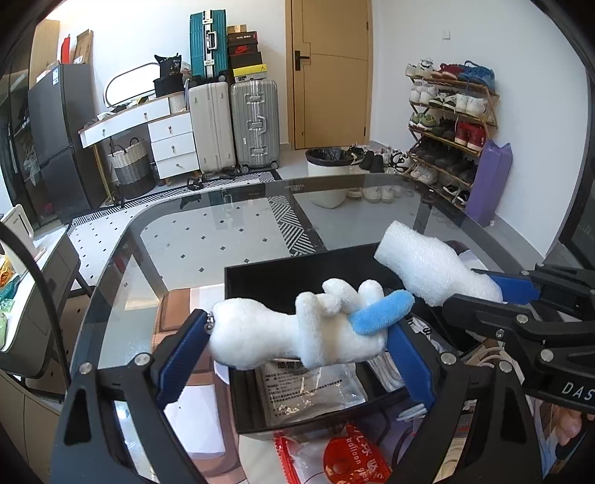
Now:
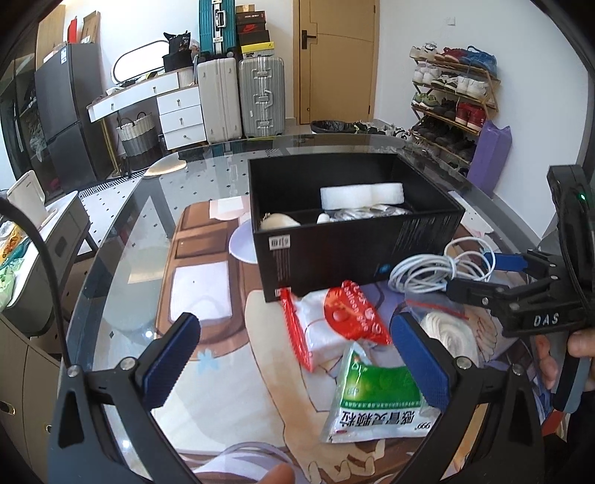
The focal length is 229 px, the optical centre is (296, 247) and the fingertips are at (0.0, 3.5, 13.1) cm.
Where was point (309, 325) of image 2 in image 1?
[308, 480]
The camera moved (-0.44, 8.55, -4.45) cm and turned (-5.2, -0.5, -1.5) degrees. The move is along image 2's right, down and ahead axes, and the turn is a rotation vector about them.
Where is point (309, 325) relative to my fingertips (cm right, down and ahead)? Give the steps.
Match in image 1: (308, 480)
Lens distortion: too large to triangulate
Depth by eye ≈ 14.2 cm
Right of the camera ≈ 0.8 cm
Down from the camera ≈ 5.0 cm
From the fingertips = (right, down, depth) − fingertips = (0.8, 5.0, 14.2) − (0.0, 3.5, 13.1) = (0.8, 1.5, 1.1) cm
Between the fingers? maybe
